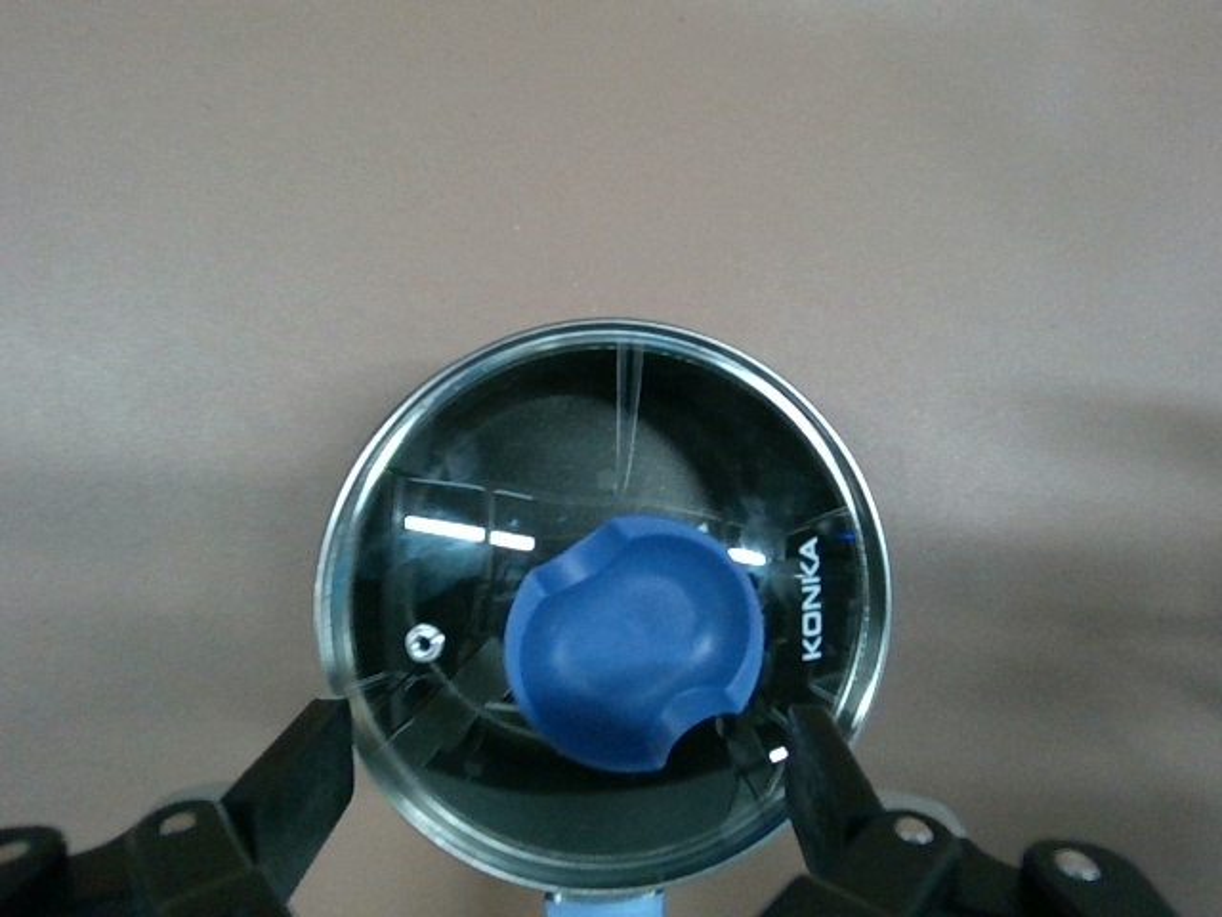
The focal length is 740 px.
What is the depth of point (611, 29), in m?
0.308
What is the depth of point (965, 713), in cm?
32.0
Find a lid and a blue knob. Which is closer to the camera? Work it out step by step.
Lid: at (575, 430), depth: about 27.5 cm
Blue knob: at (634, 631), depth: about 17.5 cm
Depths: 17.5 < 27.5
Closer to the camera: blue knob
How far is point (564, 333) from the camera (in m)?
0.224
